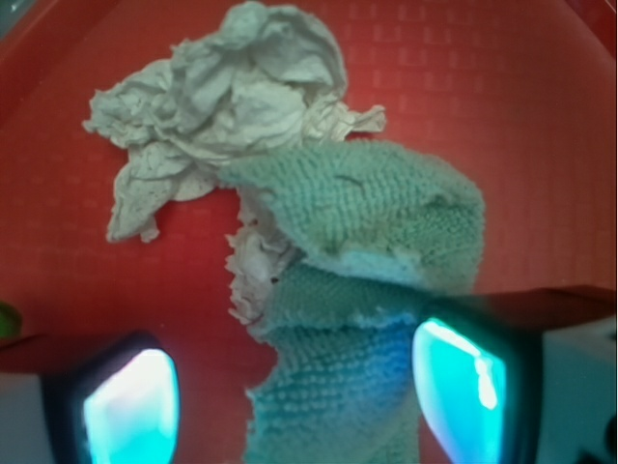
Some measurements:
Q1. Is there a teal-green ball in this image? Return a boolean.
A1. False

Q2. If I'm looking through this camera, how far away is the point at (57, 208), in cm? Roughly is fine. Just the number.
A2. 11

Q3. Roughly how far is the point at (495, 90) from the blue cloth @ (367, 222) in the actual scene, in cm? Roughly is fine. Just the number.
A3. 7

